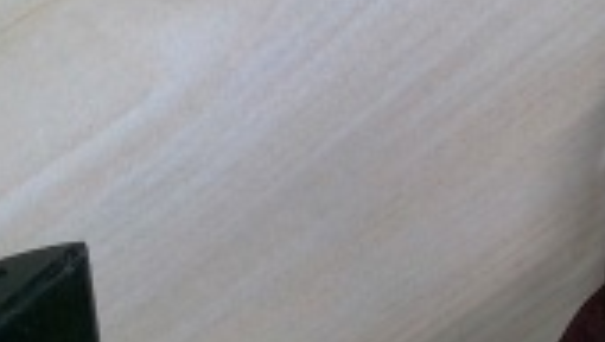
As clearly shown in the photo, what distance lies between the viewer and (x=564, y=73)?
0.149m

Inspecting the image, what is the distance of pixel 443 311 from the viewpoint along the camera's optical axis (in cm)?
14.6

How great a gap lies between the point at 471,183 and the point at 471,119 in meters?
0.013

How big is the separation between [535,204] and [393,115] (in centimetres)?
3.3

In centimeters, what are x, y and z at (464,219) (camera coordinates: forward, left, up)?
(14.8, -3.2, -0.9)

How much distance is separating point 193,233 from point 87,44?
0.045 m

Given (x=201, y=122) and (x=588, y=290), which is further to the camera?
(x=201, y=122)

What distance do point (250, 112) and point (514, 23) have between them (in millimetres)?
55

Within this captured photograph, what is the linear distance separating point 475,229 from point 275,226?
0.129ft

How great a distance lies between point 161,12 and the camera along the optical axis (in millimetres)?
169

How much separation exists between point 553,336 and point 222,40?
88mm

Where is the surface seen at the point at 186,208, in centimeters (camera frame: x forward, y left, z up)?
(16.0, 2.2, -0.8)

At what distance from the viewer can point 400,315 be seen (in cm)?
14.7

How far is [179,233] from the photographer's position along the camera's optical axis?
16.0 cm

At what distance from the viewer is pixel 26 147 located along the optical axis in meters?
0.170

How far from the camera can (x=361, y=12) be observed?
16.0 centimetres

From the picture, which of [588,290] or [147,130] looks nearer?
[588,290]

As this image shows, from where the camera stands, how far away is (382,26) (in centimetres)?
15.8

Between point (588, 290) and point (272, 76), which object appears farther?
point (272, 76)

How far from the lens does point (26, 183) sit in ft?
0.552

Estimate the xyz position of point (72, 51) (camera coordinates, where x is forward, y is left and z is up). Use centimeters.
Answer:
(17.1, 4.6, 2.4)
